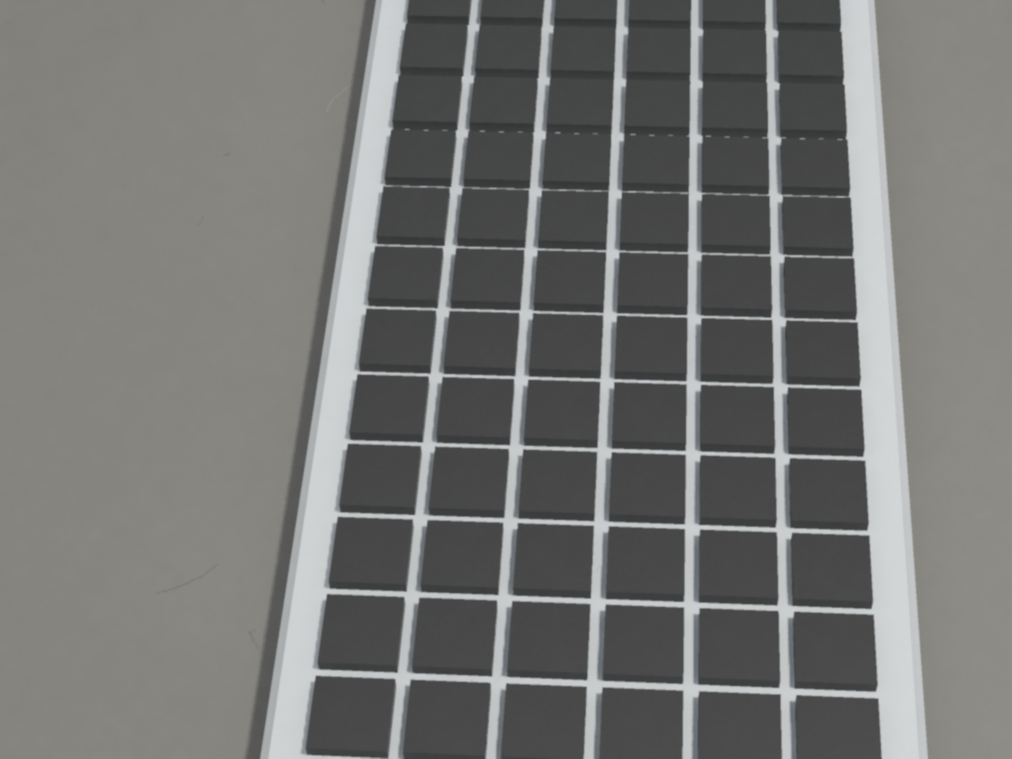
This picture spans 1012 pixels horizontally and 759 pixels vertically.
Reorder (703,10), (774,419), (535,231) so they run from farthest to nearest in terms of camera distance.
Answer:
(703,10)
(535,231)
(774,419)

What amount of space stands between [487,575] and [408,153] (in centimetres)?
12.2

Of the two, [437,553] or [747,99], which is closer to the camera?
[437,553]

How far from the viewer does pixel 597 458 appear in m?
0.434

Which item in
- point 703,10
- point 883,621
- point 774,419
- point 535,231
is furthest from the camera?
point 703,10

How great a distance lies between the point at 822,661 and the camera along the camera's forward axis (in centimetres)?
39.8

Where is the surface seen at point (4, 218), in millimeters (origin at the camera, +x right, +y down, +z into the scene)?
(-125, -40, 502)

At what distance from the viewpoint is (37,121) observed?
0.522 meters

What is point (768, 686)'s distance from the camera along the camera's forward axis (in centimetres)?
39.8

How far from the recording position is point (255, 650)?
423 mm

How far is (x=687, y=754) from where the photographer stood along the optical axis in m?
0.390

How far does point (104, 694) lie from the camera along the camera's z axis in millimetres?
418

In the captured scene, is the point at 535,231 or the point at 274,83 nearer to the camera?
the point at 535,231

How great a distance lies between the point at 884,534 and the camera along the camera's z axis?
419mm

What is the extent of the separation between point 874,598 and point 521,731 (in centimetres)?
7.8

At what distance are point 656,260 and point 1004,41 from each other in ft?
0.431

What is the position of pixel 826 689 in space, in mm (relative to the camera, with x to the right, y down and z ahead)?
(63, 61, 397)

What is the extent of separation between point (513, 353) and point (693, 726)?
98mm

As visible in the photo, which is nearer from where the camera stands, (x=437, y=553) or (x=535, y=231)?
(x=437, y=553)

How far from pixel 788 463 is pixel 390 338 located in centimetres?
9.3

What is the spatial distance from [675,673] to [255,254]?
6.31 inches

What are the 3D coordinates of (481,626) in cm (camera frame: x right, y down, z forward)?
(-0.5, 5.0, 40.5)

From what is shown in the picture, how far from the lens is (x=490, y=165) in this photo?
48.4 centimetres
